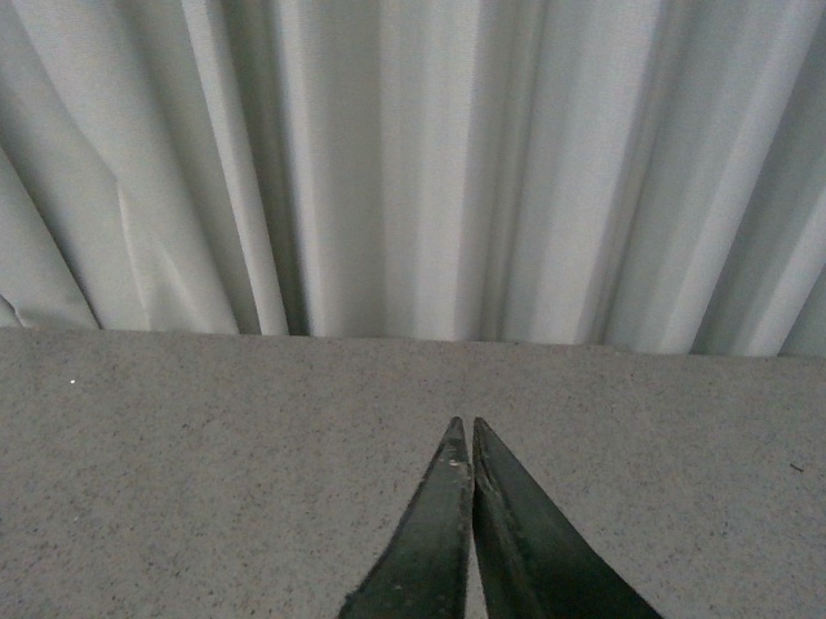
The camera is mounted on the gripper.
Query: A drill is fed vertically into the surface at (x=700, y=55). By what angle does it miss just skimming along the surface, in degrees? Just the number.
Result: 3
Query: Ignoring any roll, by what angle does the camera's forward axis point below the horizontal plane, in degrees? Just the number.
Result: 32
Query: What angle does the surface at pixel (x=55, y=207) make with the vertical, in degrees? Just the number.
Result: 0
